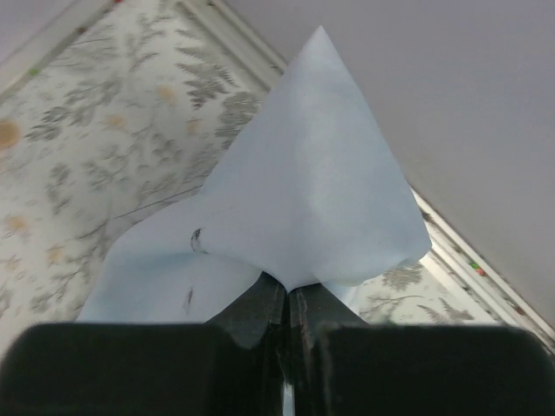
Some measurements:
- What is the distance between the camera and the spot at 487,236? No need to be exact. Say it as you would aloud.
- Four hundred twenty-four millimetres.
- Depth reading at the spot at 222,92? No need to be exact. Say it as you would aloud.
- Four hundred twelve millimetres.
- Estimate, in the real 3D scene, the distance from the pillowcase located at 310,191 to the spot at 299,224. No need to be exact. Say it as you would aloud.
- Eleven millimetres.
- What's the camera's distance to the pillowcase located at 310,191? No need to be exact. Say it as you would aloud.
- One hundred sixteen millimetres.
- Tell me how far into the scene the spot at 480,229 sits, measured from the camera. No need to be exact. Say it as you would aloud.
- Four hundred twenty-three millimetres.
